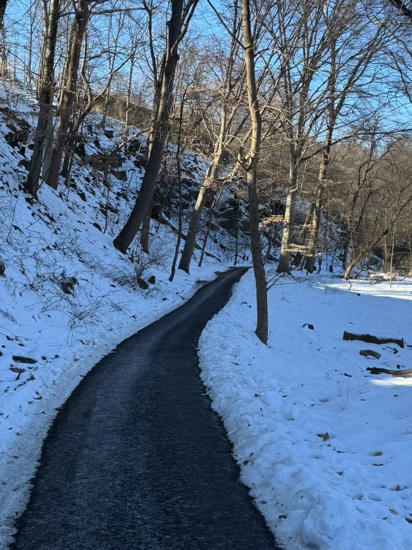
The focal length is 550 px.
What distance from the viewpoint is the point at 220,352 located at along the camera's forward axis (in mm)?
11444

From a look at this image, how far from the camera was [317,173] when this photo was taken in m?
42.1

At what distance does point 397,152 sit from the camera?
125 ft

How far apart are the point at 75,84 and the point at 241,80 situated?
7.71 metres

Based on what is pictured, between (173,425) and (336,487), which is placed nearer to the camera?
(336,487)

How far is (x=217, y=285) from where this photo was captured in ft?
93.5

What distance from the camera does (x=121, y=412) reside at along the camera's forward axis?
23.8ft

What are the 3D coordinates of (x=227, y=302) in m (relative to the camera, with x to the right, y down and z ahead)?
(0.79, 0.99, 21.16)

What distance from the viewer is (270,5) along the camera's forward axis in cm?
1668

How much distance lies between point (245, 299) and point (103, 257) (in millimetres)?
6064

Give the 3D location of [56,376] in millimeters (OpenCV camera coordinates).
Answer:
(-2299, 1515, 8529)

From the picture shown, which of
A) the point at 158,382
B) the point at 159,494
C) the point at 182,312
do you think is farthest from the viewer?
the point at 182,312

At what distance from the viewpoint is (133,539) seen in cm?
428

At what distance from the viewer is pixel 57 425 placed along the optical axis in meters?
6.54

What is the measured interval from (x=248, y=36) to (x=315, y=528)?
10.5m

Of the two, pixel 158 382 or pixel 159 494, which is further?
pixel 158 382

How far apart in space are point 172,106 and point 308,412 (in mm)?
18990

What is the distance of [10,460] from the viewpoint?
18.0 ft

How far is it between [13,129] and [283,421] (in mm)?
22095

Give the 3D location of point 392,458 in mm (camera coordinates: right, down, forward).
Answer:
(1921, 1857, 5987)

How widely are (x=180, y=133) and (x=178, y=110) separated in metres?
6.82

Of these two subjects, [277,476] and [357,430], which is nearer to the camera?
[277,476]

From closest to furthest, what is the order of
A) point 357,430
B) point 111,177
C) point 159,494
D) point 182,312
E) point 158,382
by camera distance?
point 159,494 < point 357,430 < point 158,382 < point 182,312 < point 111,177
